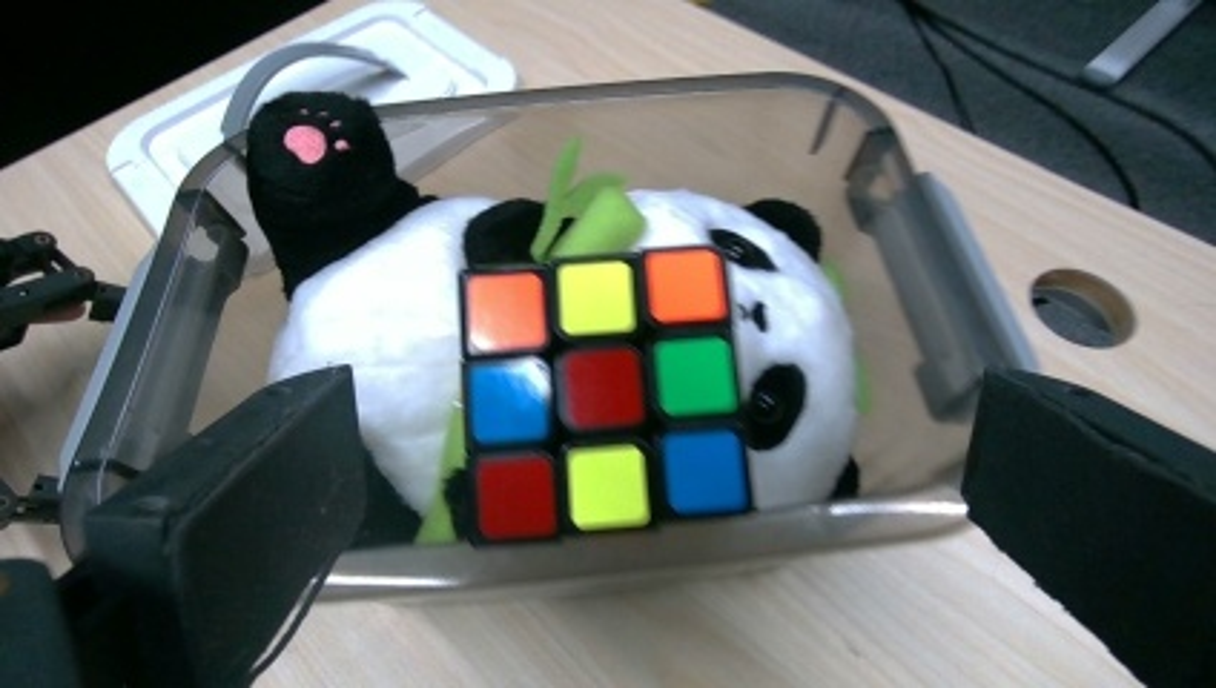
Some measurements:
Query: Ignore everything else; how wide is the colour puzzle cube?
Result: about 60 mm
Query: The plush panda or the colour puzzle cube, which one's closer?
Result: the colour puzzle cube
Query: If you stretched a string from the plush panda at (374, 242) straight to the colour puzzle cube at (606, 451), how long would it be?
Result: about 115 mm
